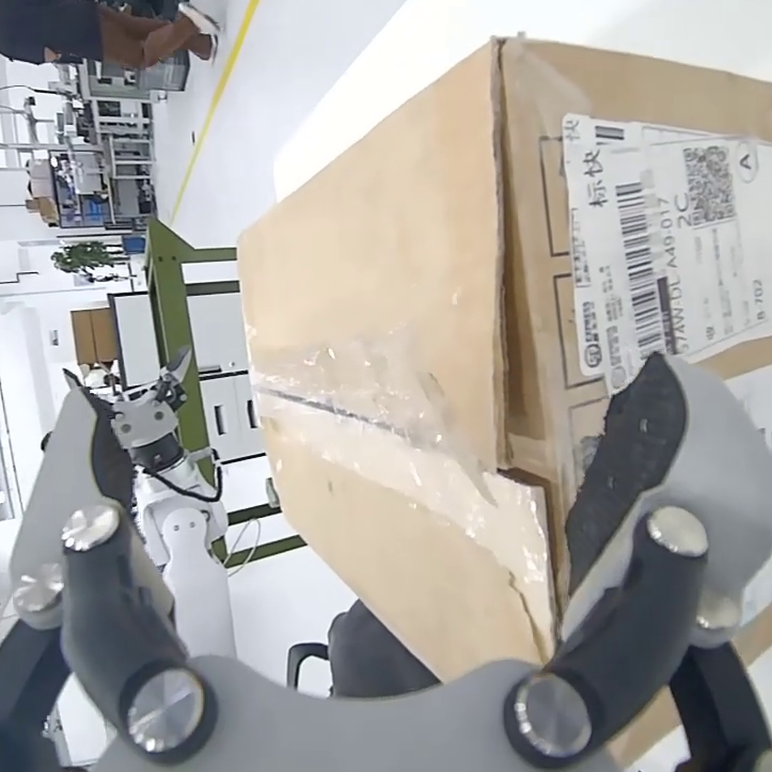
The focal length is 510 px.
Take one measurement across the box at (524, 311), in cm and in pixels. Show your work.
Physical size: about 16.6 cm
Opposite edges: (498, 40), (554, 624)
Size in the image = sqrt((554 - 498)^2 + (624 - 40)^2) = 587 px
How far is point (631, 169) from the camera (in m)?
0.152
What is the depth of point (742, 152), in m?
0.179
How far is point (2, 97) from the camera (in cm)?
527.3
